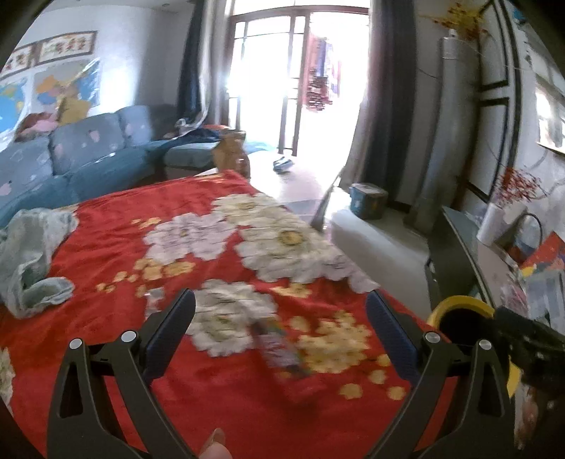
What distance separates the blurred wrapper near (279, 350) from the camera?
The depth is 17.1 cm.

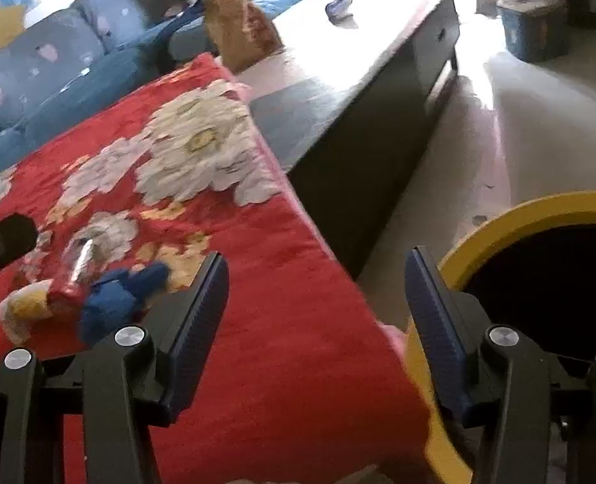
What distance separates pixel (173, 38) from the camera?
The depth is 190.1 cm.

